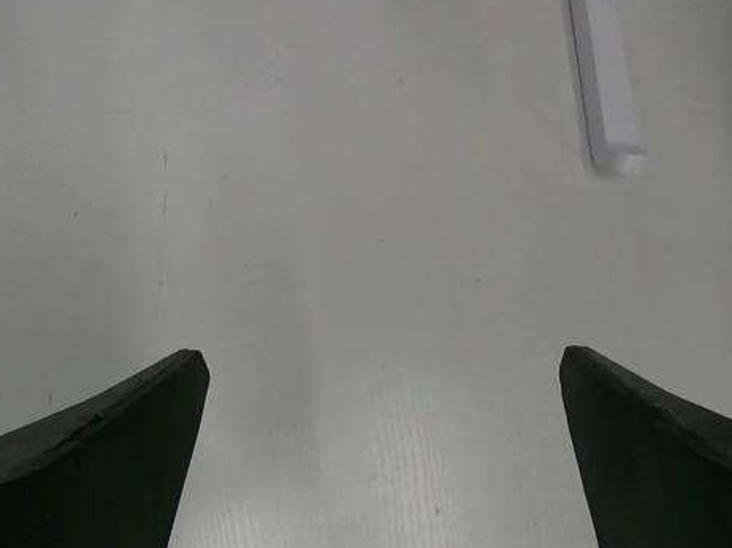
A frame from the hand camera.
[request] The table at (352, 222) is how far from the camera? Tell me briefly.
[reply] The distance between the lens and the table at (352, 222) is 14.6 inches.
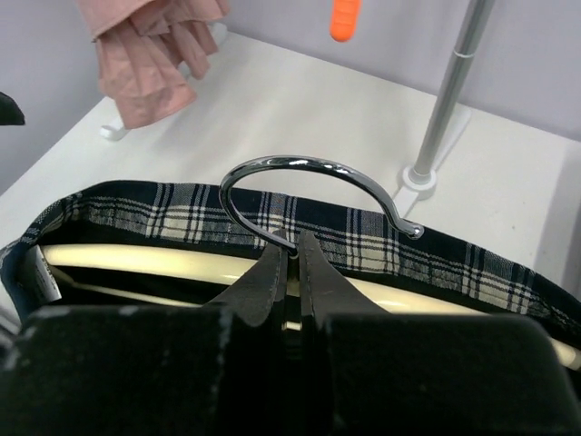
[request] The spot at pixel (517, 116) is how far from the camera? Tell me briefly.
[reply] The distance between the lens and the spot at pixel (517, 116) is 25.9 inches.
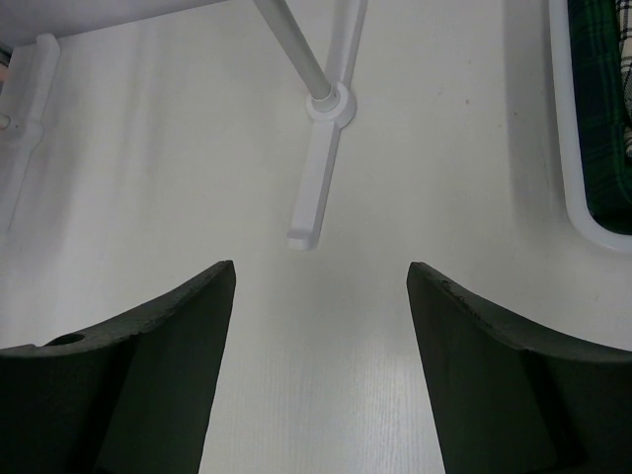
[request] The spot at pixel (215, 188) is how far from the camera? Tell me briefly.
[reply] The distance between the lens and the spot at pixel (215, 188) is 18.9 inches.
